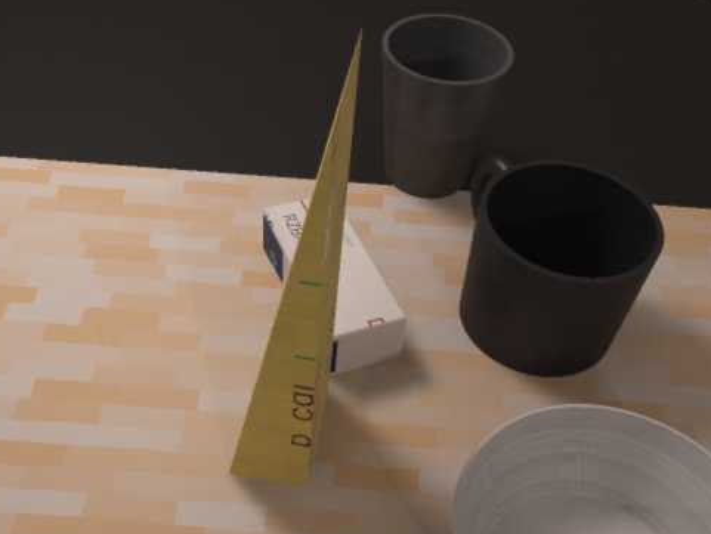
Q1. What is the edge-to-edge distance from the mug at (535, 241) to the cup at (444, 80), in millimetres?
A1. 23 millimeters

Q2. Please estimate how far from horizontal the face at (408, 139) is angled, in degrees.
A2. 83 deg

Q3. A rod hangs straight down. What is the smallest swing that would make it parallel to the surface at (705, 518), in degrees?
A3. 23 deg

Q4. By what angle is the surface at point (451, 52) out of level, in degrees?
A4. 82 deg

